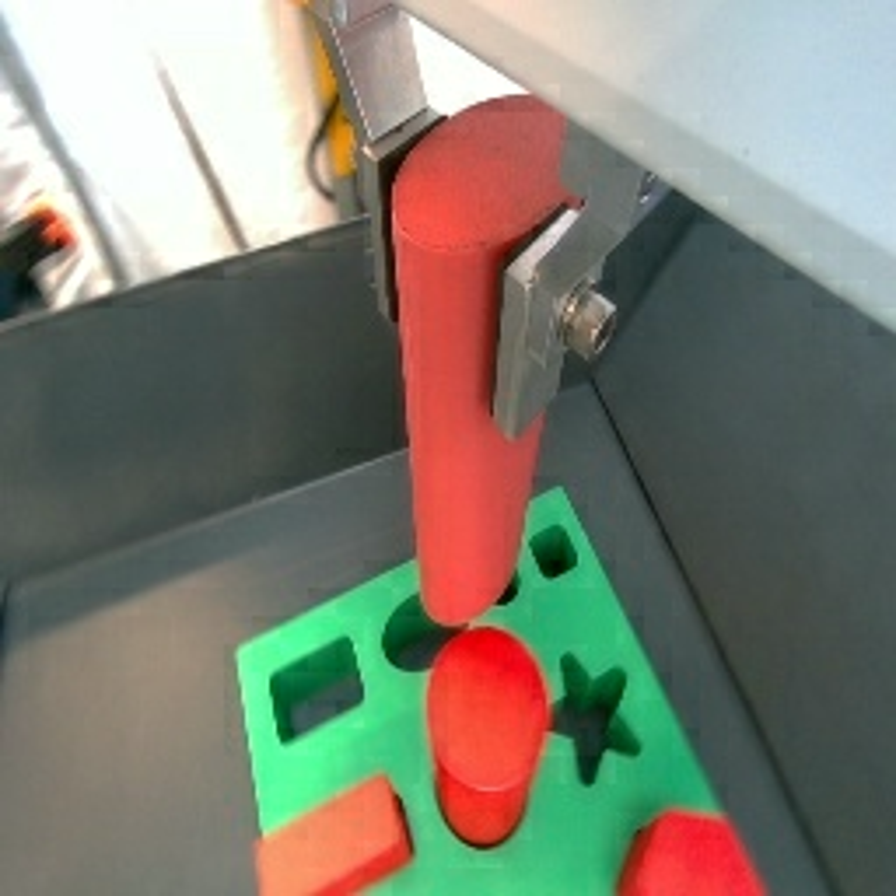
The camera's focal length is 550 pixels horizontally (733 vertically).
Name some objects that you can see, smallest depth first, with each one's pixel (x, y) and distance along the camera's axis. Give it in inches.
1. red rectangular block: [358, 838]; 9.6 in
2. green shape sorting board: [334, 694]; 14.4 in

